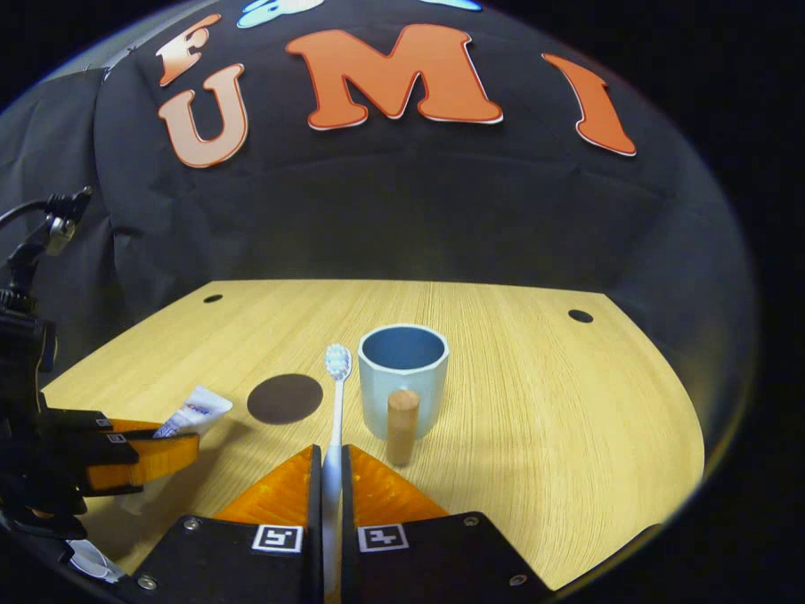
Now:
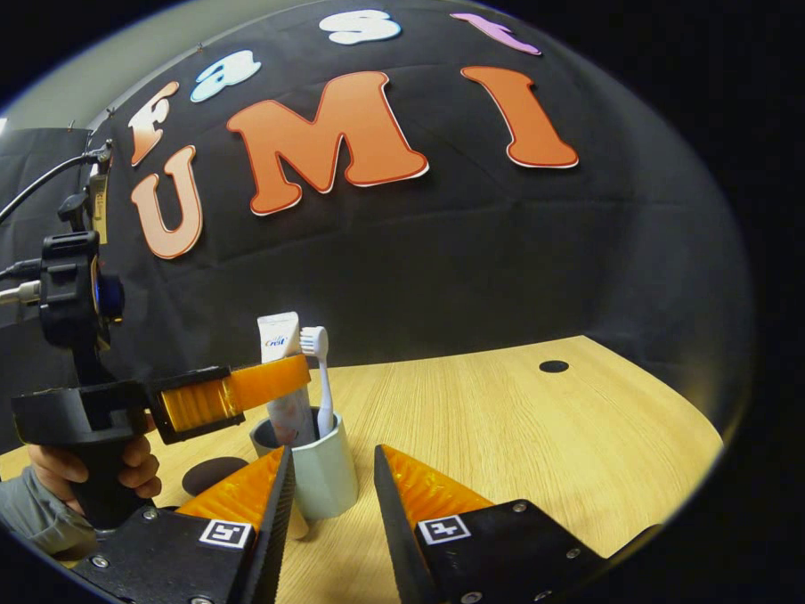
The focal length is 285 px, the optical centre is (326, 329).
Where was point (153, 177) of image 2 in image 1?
[188, 93]
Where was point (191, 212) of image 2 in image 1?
[234, 123]
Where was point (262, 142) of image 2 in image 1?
[327, 64]
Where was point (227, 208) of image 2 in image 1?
[279, 120]
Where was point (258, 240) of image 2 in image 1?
[312, 152]
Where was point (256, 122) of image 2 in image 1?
[322, 47]
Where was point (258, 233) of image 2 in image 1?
[313, 146]
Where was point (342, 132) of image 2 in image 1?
[419, 70]
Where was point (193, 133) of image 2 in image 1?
[241, 53]
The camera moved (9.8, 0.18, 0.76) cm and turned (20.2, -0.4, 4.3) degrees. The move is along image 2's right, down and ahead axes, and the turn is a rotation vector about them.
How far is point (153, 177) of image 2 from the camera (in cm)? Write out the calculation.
Same point in image 1: (188, 93)
Lens distortion: too large to triangulate
Depth ≈ 58.3 cm
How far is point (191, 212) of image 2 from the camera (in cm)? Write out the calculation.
Same point in image 1: (234, 123)
Lens distortion: too large to triangulate
Depth ≈ 59.1 cm
